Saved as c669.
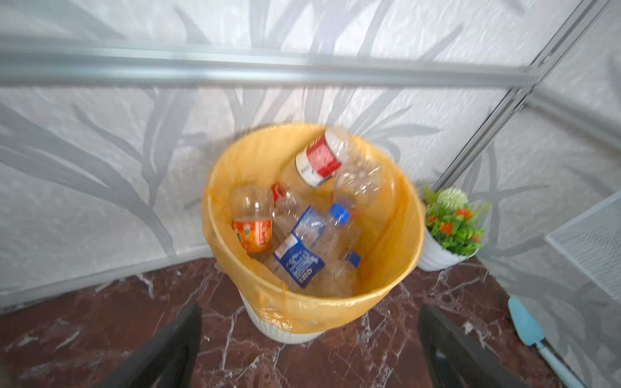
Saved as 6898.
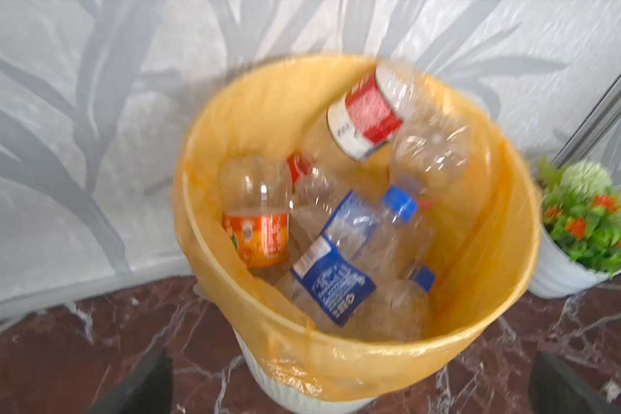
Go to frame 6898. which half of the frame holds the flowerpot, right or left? right
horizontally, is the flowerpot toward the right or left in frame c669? right
